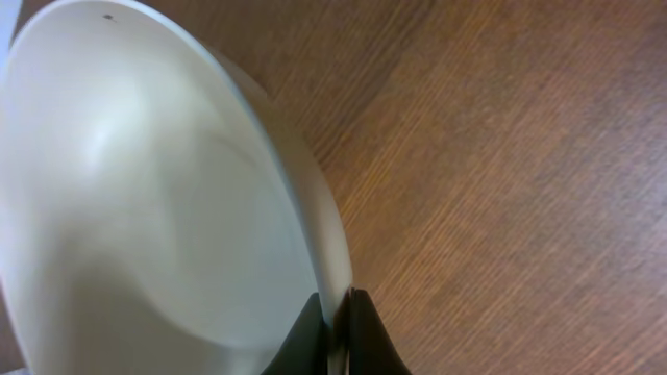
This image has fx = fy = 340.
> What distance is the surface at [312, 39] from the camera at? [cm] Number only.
23.3
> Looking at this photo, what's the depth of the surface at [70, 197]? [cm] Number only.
17.7
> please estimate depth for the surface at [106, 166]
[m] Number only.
0.177
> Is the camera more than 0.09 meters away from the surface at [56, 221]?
yes
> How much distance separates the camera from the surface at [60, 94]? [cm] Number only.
15.6
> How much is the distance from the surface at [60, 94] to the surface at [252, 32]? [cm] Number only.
13.8
